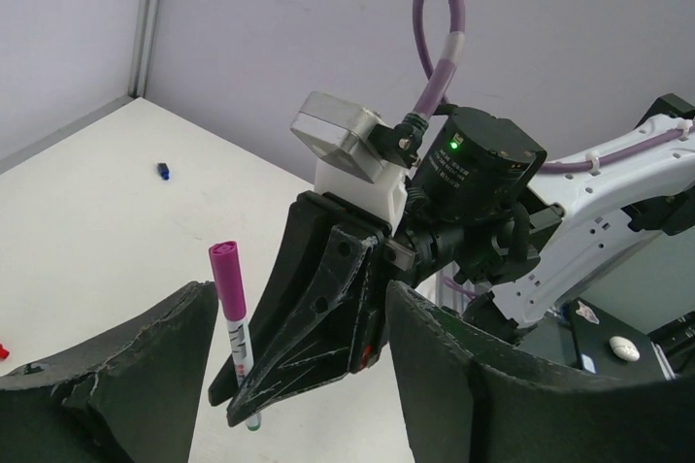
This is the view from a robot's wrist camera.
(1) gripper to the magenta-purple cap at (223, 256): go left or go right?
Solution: I'm going with left.
